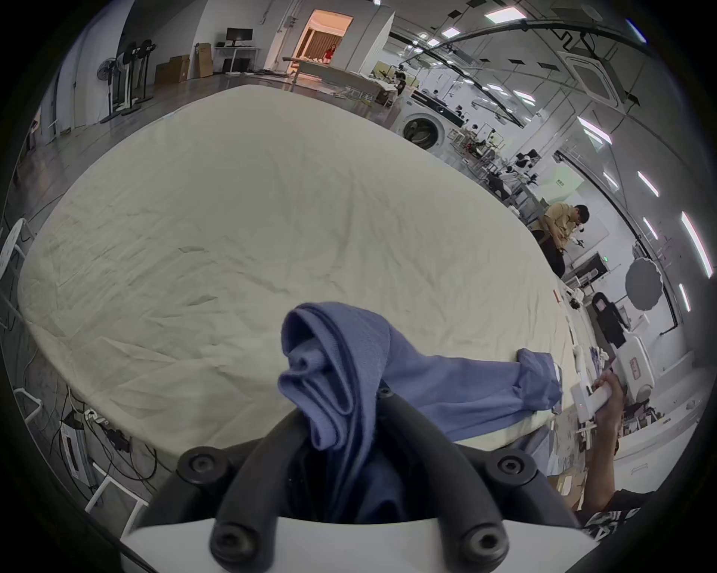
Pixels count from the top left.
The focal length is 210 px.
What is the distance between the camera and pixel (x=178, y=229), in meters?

About 0.19 meters

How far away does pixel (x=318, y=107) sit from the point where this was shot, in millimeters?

About 615 millimeters

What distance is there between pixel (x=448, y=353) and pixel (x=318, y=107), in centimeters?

About 91 centimeters

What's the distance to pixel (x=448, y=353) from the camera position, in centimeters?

About 29 centimeters

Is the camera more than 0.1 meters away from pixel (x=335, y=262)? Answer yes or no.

Yes

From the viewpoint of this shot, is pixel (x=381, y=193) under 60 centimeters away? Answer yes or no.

Yes

